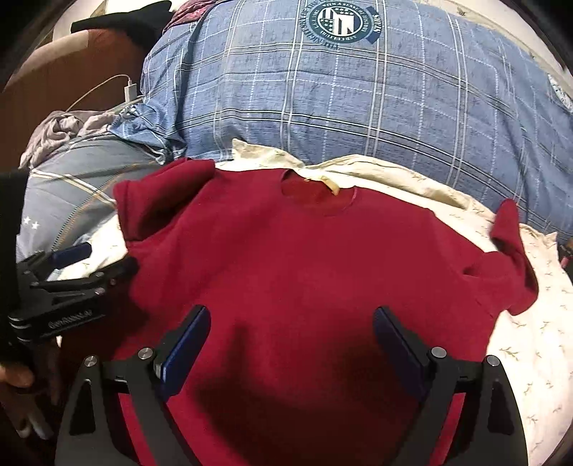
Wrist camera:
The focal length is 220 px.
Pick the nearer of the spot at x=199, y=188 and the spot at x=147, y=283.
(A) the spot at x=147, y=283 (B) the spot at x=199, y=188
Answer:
A
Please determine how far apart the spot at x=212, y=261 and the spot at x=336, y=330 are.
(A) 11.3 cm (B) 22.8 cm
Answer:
A
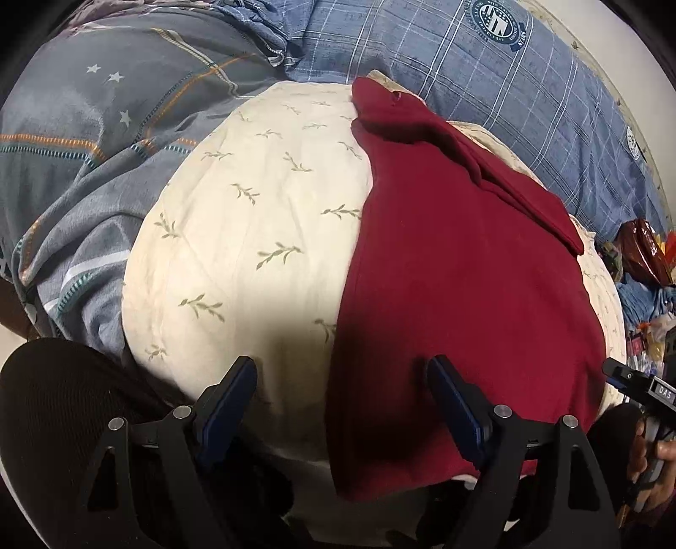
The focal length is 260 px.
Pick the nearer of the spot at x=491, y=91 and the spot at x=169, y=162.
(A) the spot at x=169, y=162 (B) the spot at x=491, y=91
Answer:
A
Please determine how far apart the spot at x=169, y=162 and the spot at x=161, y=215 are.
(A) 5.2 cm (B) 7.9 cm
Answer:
A
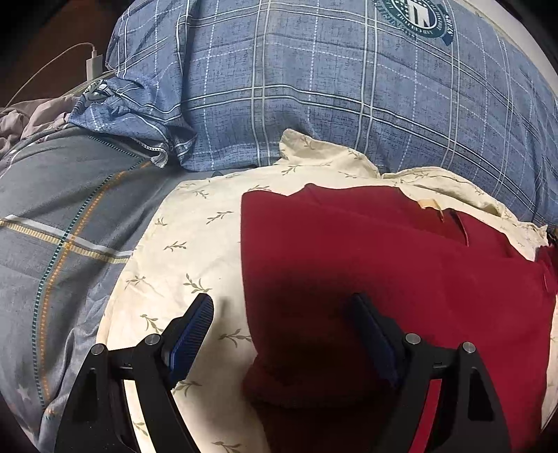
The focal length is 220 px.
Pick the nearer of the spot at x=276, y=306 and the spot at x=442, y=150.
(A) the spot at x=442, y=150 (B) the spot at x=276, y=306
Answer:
B
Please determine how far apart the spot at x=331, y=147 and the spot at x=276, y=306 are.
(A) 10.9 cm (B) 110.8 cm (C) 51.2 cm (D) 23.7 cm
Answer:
D
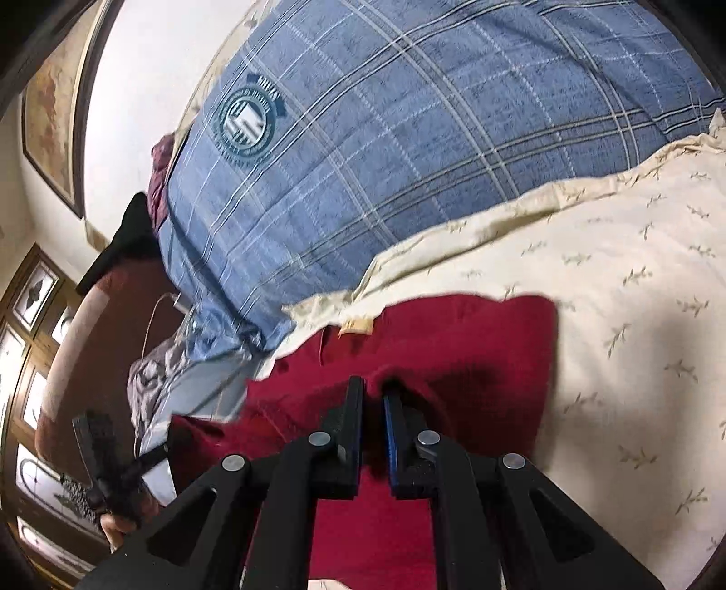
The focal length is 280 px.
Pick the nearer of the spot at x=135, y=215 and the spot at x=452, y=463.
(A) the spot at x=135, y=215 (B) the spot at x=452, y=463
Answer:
B
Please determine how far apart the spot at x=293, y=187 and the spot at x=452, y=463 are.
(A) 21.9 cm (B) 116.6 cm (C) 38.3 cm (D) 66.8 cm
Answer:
C
